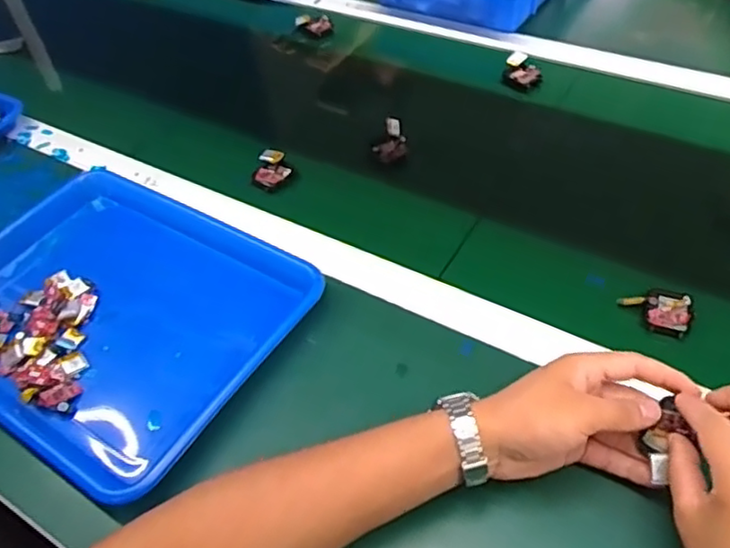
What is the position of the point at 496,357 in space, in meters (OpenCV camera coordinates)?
(0.110, 0.071, 0.531)

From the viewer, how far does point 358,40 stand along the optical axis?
1.20 meters

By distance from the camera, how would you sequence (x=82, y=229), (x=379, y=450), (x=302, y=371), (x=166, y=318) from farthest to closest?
(x=82, y=229) → (x=166, y=318) → (x=302, y=371) → (x=379, y=450)

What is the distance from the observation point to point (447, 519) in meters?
0.43

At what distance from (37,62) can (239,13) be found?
1.984 feet

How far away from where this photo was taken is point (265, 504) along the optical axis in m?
0.38

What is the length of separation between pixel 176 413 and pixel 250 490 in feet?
0.48

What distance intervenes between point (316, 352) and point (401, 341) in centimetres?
7.2

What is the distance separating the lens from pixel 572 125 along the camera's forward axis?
29.53 inches

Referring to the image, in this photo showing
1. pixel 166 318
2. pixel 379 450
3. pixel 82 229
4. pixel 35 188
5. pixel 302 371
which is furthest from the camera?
pixel 35 188

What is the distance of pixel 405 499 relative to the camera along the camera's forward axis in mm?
409

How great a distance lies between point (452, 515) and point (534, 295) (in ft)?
0.80

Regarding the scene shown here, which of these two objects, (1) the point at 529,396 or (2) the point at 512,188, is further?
(2) the point at 512,188

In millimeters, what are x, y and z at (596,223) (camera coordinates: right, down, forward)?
(298, -65, 806)

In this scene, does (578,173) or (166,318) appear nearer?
(166,318)

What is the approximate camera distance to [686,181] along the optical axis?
793 millimetres

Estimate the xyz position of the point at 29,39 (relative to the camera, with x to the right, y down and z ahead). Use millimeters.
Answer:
(-729, -509, 1402)

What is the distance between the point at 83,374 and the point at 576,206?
58.9 centimetres

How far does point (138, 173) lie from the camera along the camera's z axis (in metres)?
0.72

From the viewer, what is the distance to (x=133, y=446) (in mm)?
493

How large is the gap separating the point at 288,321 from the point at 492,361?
0.17 meters

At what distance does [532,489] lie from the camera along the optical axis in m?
0.44
